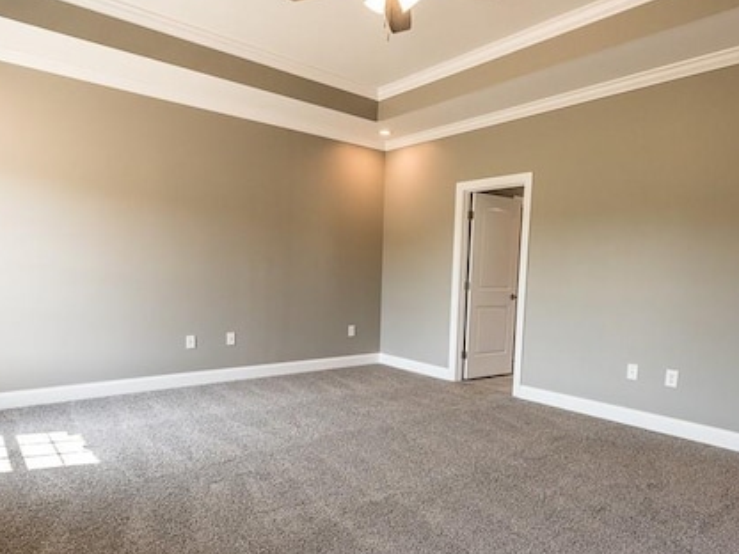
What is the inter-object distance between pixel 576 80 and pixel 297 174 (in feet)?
9.21

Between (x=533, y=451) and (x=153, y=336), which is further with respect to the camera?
(x=153, y=336)

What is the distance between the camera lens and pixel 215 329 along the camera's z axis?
487cm

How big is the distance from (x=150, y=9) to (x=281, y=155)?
5.90 feet

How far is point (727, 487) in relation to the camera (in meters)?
2.65

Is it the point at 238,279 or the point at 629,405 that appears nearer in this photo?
the point at 629,405

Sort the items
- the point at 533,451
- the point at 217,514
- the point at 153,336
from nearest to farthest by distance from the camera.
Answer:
the point at 217,514
the point at 533,451
the point at 153,336

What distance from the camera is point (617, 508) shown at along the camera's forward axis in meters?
2.39

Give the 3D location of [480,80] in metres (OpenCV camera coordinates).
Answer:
(0.91, -1.57, 4.13)

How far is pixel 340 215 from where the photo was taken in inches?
225

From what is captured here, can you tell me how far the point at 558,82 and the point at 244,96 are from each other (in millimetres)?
2682

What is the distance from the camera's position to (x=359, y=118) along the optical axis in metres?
5.11

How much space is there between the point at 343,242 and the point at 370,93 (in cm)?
159

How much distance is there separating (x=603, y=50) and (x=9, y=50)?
4.17 m

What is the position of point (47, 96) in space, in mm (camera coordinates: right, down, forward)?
(-2451, -1350, 4023)

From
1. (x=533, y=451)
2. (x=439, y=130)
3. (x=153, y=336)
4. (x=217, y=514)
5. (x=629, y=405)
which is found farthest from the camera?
(x=439, y=130)

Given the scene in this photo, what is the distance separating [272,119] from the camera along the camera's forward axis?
515 centimetres

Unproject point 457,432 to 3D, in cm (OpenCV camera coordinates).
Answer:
(66, 117, 357)

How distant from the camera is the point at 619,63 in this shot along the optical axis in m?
3.57

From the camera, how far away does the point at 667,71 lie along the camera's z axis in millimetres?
3652

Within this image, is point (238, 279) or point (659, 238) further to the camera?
point (238, 279)

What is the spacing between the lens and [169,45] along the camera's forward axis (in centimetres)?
391

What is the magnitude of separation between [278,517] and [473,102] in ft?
12.2
